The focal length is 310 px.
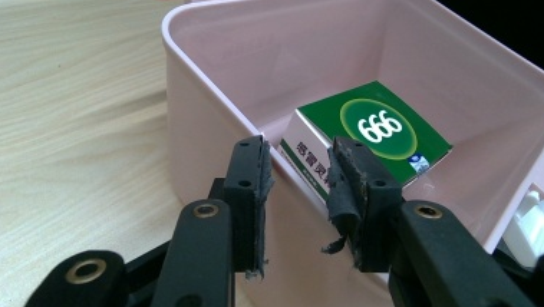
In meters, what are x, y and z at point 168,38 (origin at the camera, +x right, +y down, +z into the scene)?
(-0.043, -0.048, 0.128)

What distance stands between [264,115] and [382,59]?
127 mm

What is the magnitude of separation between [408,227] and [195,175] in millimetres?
141

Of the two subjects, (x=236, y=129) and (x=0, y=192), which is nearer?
(x=236, y=129)

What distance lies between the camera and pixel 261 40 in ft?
0.68

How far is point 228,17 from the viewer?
6.96 inches

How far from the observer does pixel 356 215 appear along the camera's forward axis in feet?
0.26

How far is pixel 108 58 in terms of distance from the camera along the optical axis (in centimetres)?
29.3

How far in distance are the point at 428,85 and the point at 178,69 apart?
9.02 inches

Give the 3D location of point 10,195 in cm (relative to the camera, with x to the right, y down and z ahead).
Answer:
(-16.7, 2.7, 19.9)

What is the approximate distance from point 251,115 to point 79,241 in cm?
14.9

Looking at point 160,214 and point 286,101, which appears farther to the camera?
point 286,101

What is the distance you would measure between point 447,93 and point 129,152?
0.27 meters

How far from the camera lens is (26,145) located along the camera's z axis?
0.727 feet

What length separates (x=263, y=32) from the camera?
20.3cm

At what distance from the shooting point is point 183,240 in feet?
0.20

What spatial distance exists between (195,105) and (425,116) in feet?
0.77

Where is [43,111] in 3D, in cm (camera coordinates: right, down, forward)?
(-17.9, -3.3, 24.2)

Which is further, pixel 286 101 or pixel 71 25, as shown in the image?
pixel 71 25

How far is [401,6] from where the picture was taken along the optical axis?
0.26 m

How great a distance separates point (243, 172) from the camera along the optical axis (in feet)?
0.27

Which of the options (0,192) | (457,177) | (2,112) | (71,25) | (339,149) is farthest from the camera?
(71,25)

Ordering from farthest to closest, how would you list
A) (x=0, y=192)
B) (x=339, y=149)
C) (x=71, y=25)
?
1. (x=71, y=25)
2. (x=0, y=192)
3. (x=339, y=149)
